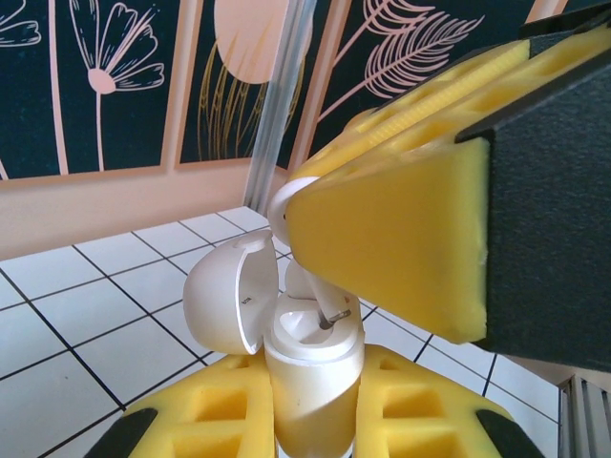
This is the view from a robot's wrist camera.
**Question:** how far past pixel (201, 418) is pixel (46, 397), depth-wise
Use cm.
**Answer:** About 29.1 centimetres.

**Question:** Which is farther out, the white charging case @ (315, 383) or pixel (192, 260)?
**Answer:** Pixel (192, 260).

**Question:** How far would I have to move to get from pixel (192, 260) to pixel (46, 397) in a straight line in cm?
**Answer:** About 30.3 centimetres.

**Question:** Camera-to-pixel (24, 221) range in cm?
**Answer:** About 52.2 centimetres.

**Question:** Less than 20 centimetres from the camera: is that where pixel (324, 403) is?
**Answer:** Yes.

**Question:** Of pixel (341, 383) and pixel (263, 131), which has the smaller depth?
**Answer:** Pixel (341, 383).

